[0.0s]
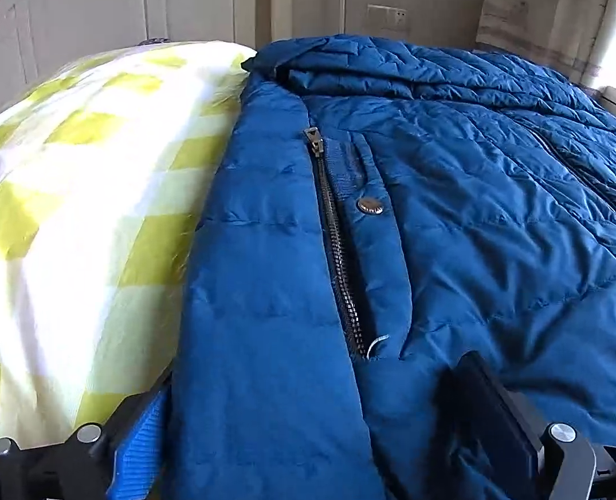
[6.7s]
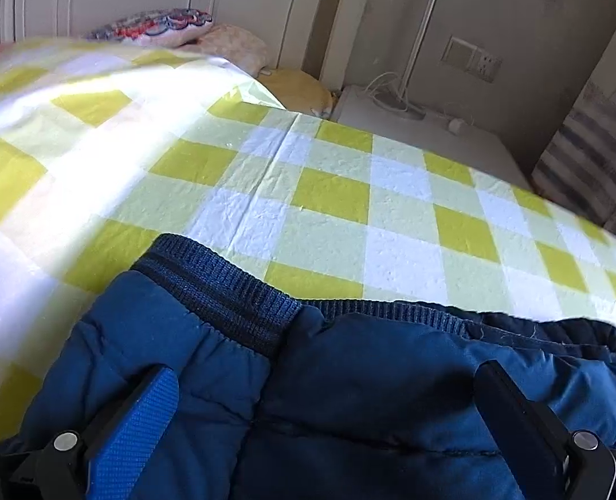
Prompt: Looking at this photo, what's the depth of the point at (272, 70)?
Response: 89.5 centimetres

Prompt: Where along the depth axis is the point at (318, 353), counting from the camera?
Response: 11.8 centimetres

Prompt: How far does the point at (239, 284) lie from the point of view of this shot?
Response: 12.8 centimetres

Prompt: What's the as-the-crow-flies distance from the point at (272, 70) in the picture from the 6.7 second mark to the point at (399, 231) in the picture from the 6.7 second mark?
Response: 84.1 centimetres

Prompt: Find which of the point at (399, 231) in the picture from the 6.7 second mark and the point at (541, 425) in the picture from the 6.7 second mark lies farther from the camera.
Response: the point at (399, 231) in the picture from the 6.7 second mark

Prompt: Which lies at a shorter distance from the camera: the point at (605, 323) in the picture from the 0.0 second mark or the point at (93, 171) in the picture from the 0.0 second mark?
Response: the point at (605, 323) in the picture from the 0.0 second mark

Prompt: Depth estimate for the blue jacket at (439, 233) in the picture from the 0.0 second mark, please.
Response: 15.5 centimetres

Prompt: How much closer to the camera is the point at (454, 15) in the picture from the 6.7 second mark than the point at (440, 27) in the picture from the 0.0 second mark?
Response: 28.2 centimetres

